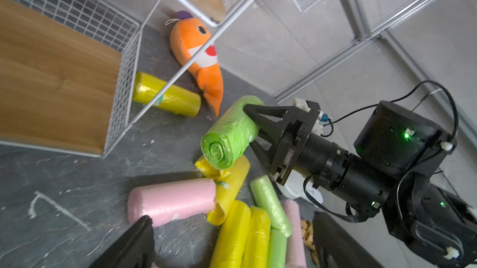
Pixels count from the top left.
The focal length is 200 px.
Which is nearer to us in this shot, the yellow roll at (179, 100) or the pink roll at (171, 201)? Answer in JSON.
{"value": "pink roll"}
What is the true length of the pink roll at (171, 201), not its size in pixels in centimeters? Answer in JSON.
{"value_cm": 13}
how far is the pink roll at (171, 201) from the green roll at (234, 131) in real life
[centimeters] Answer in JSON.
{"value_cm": 13}
